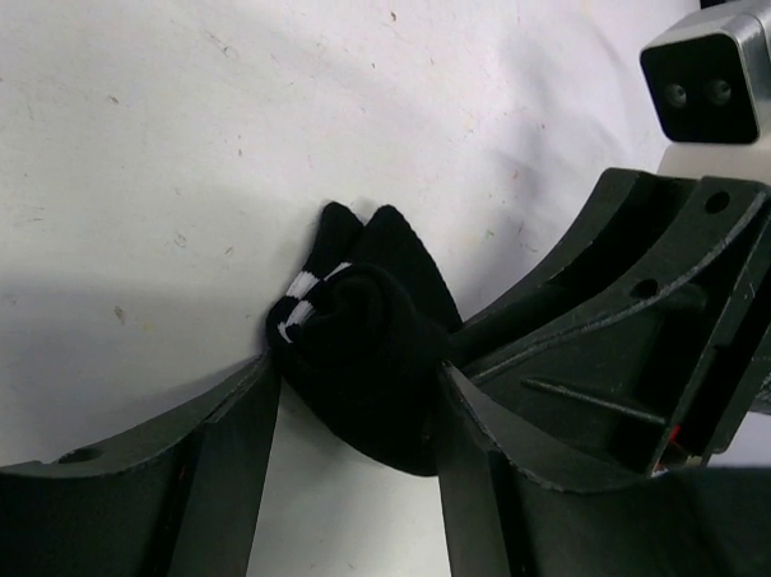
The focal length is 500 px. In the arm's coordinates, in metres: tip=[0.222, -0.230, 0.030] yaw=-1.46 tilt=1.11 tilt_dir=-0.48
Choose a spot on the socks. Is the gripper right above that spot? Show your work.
Socks: at (377, 311)
Going straight down, the gripper lands at: (353, 368)
Error right in the picture ≈ 0.005 m
Error up in the picture ≈ 0.017 m
Picture right, in the arm's axes = (cos(yaw), sin(yaw)) = (cos(-1.46), sin(-1.46)) = (0.111, -0.994)
Picture up, in the arm's axes = (-sin(yaw), cos(yaw)) = (0.994, 0.111)
Move = error right × picture right + error up × picture up = 0.005 × (0.111, -0.994) + 0.017 × (0.994, 0.111) = (0.017, -0.003) m
Target = tip + move = (0.222, -0.230) + (0.017, -0.003) = (0.239, -0.233) m
Distance to move = √(0.017² + (-0.003)²) = 0.017 m
Lined up (within 0.02 m)? 0.017 < 0.02, so yes
